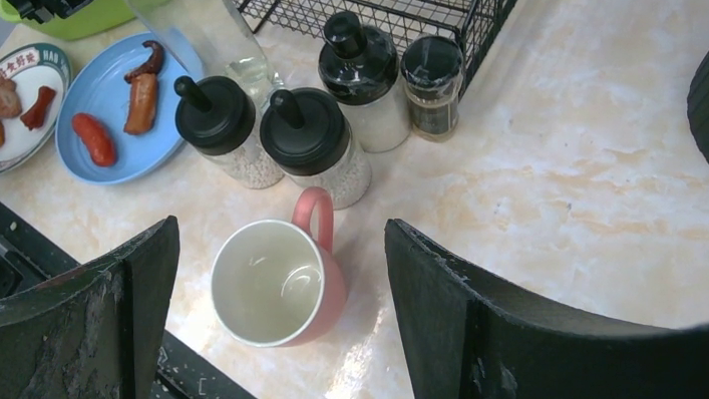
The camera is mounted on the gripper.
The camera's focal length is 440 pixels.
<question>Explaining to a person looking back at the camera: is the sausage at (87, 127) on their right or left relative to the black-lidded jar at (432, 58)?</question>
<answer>right</answer>
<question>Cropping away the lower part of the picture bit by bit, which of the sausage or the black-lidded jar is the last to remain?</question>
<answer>the black-lidded jar</answer>
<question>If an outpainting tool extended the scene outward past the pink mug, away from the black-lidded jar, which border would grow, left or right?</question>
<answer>left</answer>
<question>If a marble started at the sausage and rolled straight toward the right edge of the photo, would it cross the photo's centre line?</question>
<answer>yes</answer>
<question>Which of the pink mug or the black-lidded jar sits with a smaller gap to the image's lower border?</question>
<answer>the pink mug</answer>
